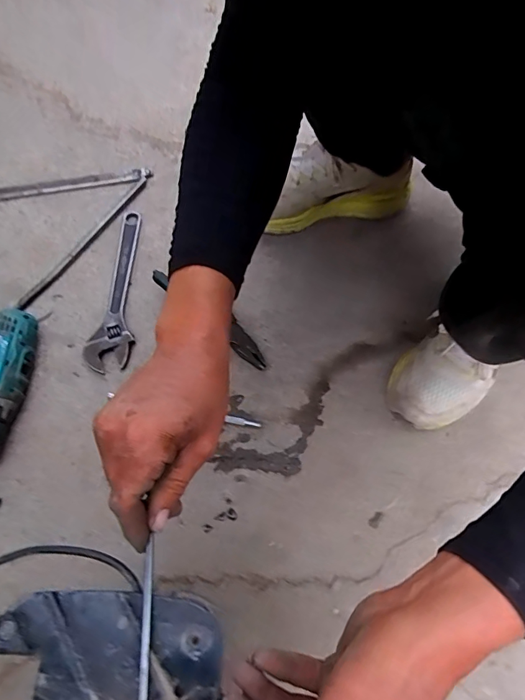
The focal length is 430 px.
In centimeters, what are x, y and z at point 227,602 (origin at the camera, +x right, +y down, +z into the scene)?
(-3.9, 28.3, 45.4)

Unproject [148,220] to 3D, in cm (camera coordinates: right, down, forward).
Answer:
(-16.7, -18.8, 63.6)

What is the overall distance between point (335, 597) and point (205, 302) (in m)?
0.376

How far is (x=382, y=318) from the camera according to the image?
60.6 cm

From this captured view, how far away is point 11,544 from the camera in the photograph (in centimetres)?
45.1

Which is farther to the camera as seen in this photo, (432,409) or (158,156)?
(158,156)

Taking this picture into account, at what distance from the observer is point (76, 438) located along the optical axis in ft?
1.671

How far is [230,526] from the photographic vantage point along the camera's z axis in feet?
1.598

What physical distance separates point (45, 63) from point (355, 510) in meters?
0.854

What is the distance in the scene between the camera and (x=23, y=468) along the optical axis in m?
0.489

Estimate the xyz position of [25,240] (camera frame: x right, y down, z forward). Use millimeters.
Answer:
(-336, -153, 607)

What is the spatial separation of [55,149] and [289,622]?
0.741 m

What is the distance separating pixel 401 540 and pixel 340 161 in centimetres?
48.1

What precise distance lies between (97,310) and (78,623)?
0.418 meters

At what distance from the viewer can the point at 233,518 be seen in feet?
1.608

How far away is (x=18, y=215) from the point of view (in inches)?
24.52

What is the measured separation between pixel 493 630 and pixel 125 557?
0.397 m

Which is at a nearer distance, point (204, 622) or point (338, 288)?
point (204, 622)

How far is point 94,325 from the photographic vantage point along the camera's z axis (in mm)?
574

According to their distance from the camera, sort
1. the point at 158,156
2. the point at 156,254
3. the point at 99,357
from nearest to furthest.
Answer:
1. the point at 99,357
2. the point at 156,254
3. the point at 158,156

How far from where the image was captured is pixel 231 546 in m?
0.480

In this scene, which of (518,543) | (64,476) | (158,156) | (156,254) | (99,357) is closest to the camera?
(518,543)
